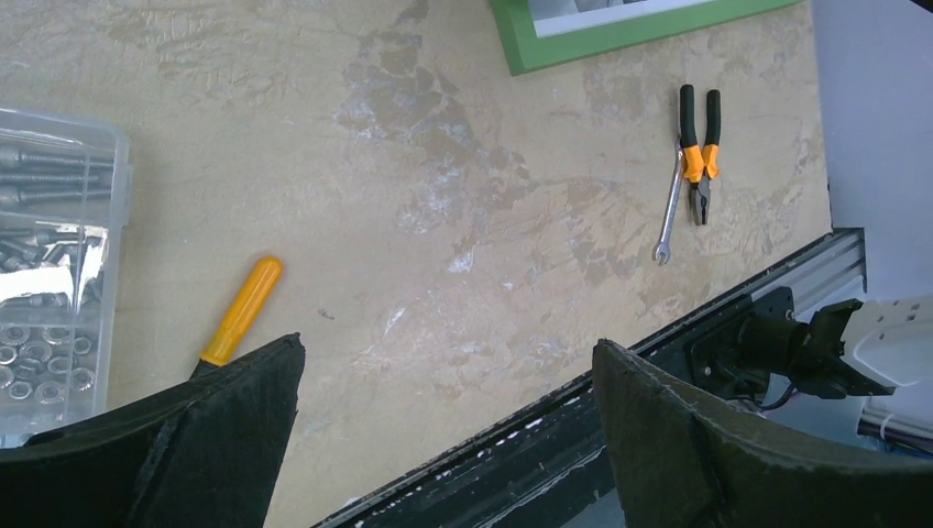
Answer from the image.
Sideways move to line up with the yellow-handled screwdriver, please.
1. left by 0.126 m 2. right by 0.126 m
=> 1
